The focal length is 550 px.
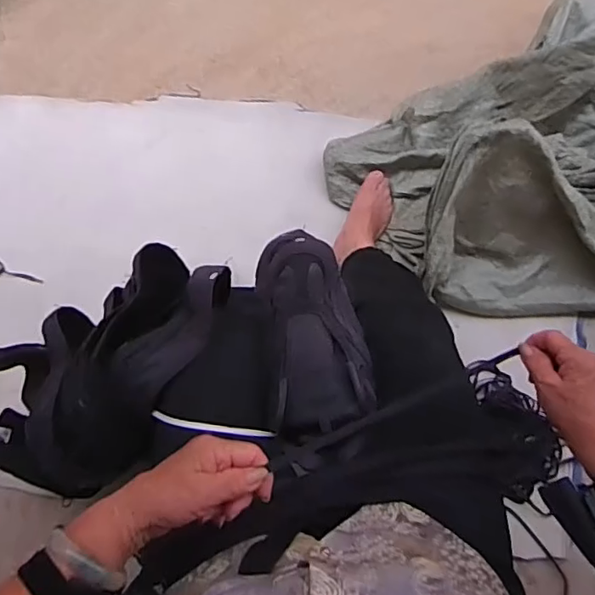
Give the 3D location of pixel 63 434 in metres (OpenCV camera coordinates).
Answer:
(-0.276, 0.162, 0.643)

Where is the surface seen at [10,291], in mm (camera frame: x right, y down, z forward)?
(-547, -12, 1039)

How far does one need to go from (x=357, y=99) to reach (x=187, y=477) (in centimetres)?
91.5

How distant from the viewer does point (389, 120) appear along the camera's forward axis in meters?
1.072

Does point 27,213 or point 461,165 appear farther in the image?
point 27,213

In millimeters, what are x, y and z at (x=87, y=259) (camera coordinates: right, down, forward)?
(-413, -74, 1071)

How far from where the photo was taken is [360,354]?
609mm

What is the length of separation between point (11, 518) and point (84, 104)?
81.7cm

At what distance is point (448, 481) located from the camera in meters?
0.563

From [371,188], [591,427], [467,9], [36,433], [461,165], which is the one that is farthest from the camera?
[467,9]

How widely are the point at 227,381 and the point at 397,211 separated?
22.93 inches

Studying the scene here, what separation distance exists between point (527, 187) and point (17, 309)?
946mm

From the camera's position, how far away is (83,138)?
1.105 m

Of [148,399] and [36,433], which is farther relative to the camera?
[36,433]

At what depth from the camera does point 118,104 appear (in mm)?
1140

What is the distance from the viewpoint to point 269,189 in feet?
3.627

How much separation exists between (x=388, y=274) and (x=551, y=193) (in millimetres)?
333

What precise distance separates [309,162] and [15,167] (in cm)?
59.1

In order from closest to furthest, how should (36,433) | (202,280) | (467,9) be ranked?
(202,280)
(36,433)
(467,9)

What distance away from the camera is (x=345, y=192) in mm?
1055

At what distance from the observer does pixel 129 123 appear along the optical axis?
1.123 metres

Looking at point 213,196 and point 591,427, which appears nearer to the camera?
point 591,427

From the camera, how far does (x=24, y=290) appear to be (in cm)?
104.5
